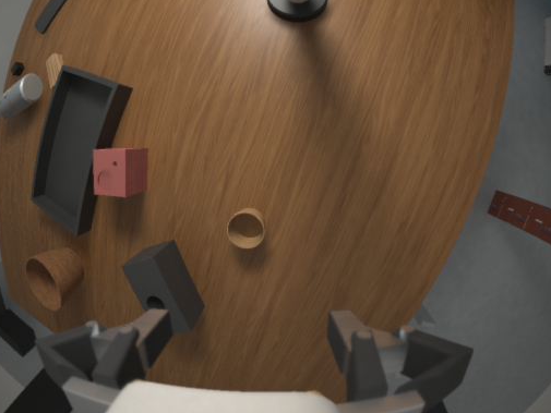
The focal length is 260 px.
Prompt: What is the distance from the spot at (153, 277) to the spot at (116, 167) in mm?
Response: 169

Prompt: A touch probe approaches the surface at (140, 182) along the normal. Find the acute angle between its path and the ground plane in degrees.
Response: 0

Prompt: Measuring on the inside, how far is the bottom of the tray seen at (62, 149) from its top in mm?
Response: 34

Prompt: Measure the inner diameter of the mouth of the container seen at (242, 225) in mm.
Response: 50

